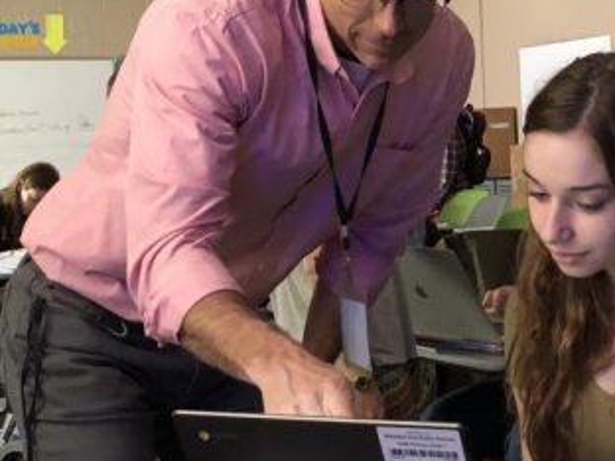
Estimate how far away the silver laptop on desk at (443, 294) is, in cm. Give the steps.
Opposite edges: (413, 247), (466, 352)
Real span ≈ 29.4 cm
Span in the image = √((466 - 413)² + (352 - 247)²) = 118 px
Focal length ≈ 1530 px
Depth = focal length × real span / span in the image = 1530 × 29.4 / 118 = 381.2 cm
